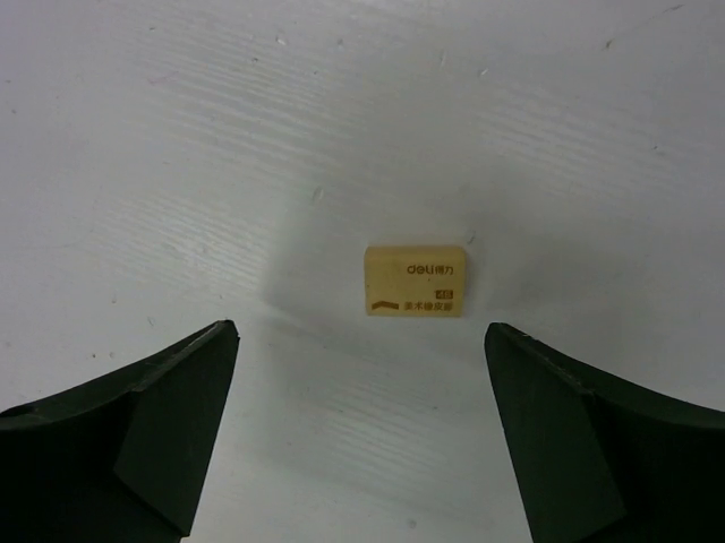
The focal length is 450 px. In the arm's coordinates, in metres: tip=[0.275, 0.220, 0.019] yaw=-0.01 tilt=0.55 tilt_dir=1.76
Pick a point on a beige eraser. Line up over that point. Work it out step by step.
Beige eraser: at (415, 282)
Spot straight below the gripper: (364, 314)
Offset right in the image ≈ 0.019 m
Offset up in the image ≈ 0.017 m
Image right, in the arm's axes = (cos(yaw), sin(yaw)) = (cos(-0.01), sin(-0.01)) = (1.000, -0.010)
Image up, in the arm's axes = (-sin(yaw), cos(yaw)) = (0.010, 1.000)
Move = offset right · image right + offset up · image up = 0.019 · (1.000, -0.010) + 0.017 · (0.010, 1.000) = (0.019, 0.017) m
Goal = tip + move = (0.275, 0.220) + (0.019, 0.017) = (0.294, 0.237) m
Length of the move = √(0.019² + 0.017²) = 0.025 m
Lined up before the move (within 0.02 m)? 0.025 ≥ 0.02, so no
